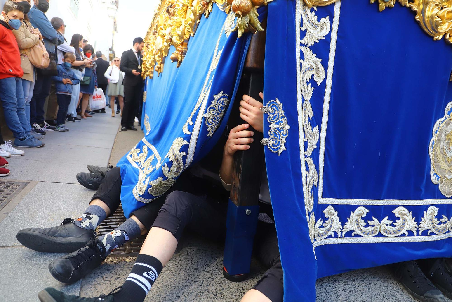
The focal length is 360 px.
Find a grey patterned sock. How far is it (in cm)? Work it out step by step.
Location: (120, 235)
Edge pixels: (104, 245), (137, 224)
Span in the image = sqrt((137 - 104)^2 + (245 - 224)^2) = 39 px
Physical span ≈ 13.8 cm
Depth = focal length * physical span / span in the image = 360 * 13.8 / 39 = 127.4 cm
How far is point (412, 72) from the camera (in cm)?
127.1
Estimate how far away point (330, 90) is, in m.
1.161
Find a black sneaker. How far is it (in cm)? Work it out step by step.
Location: (55, 238)
Edge pixels: (17, 240), (94, 235)
Span in the image = sqrt((94 - 17)^2 + (240 - 235)^2) = 77 px
Physical span ≈ 27.2 cm
Depth = focal length * physical span / span in the image = 360 * 27.2 / 77 = 127.2 cm
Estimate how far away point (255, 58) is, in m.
1.112
